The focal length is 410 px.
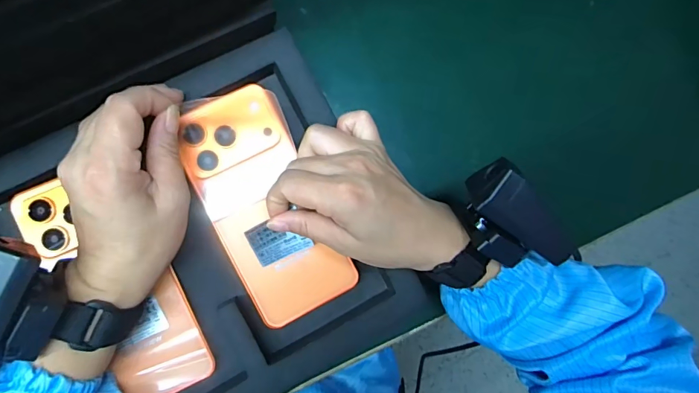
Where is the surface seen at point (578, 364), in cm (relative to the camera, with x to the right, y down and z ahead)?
(14.8, 10.9, 27.4)

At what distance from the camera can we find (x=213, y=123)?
28.4 centimetres

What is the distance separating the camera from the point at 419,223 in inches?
10.25

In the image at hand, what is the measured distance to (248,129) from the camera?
0.291 meters

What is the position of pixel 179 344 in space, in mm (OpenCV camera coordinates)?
(-116, 101, 274)

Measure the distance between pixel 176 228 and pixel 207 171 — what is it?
0.192ft

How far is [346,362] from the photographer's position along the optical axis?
0.322 m

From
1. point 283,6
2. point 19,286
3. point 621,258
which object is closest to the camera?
point 19,286

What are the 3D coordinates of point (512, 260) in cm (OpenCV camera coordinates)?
(10.1, 4.0, 26.2)

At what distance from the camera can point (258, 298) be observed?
11.33 inches

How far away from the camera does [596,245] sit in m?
1.278

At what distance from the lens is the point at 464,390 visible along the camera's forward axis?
108.3 cm

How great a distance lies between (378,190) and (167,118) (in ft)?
0.432

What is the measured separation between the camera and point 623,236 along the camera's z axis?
4.030ft

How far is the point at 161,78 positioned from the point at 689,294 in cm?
154.8

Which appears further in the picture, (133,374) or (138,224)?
(133,374)

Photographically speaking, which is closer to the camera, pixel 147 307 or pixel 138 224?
pixel 138 224

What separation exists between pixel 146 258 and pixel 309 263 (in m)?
0.111

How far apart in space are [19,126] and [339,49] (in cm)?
22.0

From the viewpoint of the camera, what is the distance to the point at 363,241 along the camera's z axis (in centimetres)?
25.5

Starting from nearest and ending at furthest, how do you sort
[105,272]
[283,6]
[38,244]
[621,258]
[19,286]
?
[19,286]
[105,272]
[38,244]
[283,6]
[621,258]

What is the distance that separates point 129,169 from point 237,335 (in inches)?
5.27

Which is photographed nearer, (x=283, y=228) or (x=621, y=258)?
(x=283, y=228)
